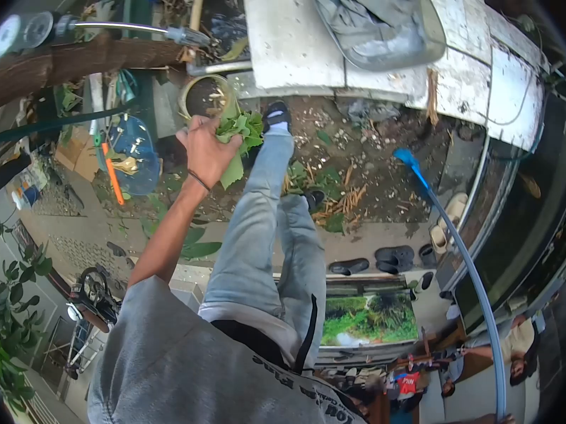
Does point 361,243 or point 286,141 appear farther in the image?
point 361,243

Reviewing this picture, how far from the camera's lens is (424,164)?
0.971m

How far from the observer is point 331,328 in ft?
3.839

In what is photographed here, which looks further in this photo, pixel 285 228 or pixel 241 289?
pixel 285 228

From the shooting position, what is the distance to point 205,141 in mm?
308

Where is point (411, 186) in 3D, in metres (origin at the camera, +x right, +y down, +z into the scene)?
(0.724, -0.141, 1.069)

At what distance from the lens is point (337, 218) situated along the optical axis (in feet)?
4.009

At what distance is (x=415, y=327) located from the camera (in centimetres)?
107.3

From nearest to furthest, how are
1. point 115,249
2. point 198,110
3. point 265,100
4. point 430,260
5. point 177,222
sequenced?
point 177,222
point 198,110
point 265,100
point 430,260
point 115,249

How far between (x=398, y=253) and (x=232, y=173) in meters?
1.261

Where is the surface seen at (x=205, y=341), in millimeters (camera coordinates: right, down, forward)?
(-72, 123, 169)

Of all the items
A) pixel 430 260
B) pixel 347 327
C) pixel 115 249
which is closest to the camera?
pixel 347 327

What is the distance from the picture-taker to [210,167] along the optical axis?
32.1 centimetres

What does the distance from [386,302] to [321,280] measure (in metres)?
0.949

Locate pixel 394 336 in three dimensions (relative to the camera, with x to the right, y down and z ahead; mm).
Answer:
(700, 765, 1060)

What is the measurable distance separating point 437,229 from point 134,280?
156.8 centimetres

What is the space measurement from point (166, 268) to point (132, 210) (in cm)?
145.2

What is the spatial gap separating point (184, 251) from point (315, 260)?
41.5 cm

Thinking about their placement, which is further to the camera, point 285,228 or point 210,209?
point 210,209

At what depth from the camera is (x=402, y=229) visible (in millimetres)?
1238

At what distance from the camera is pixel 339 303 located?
130.9 centimetres

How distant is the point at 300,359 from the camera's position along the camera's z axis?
405 mm

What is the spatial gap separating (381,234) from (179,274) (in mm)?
1664
